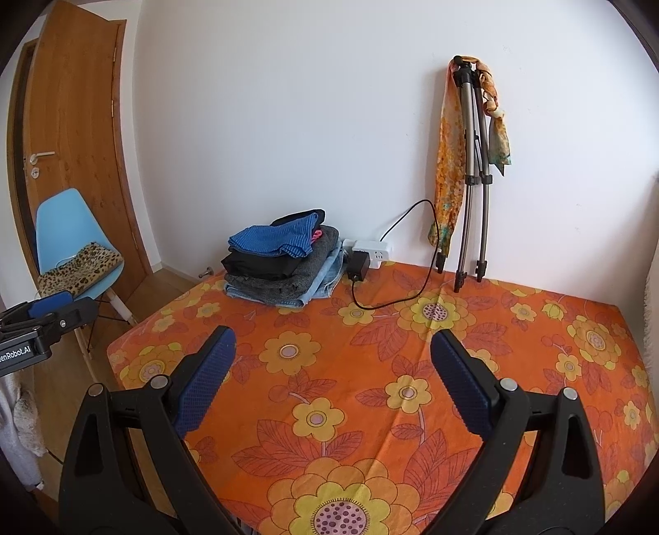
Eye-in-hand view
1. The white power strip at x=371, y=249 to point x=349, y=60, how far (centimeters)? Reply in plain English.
It comes to 48.9 cm.
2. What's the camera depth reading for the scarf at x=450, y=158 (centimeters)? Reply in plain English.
The depth is 46.4 cm.
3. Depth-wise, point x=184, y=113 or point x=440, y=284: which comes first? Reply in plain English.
Point x=440, y=284 is closer.
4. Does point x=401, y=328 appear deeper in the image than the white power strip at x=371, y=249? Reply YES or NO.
NO
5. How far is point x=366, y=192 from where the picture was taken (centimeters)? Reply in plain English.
63.2 cm or so.
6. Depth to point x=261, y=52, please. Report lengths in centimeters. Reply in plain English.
The depth is 56.1 cm.
